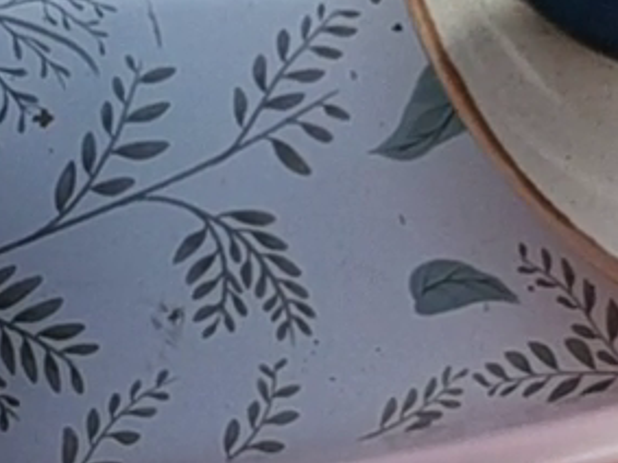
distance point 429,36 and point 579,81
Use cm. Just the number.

4.1

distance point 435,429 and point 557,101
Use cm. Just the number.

7.1

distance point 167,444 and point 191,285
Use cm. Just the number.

3.2

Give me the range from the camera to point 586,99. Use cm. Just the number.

14.9

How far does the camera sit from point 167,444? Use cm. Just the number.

14.1

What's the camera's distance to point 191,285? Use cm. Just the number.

14.7

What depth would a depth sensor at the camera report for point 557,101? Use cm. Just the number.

14.6

